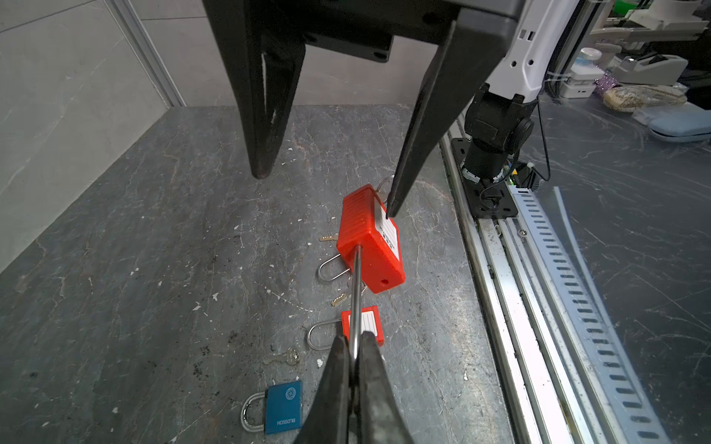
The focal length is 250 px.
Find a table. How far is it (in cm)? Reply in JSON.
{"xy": [154, 250], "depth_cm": 39.2}
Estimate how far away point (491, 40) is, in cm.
7.7
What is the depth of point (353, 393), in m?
0.073
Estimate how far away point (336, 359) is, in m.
0.080
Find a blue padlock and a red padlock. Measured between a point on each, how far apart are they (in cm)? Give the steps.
Blue padlock: pixel (283, 407), depth ≈ 24.9 cm
Red padlock: pixel (369, 246), depth ≈ 11.8 cm
Gap in the image plane ≈ 18.6 cm
Depth gap = 24.9 - 11.8 = 13.1 cm
Distance = √(gap in the image plane² + depth gap²) = √(18.6² + 13.1²) = 22.8 cm
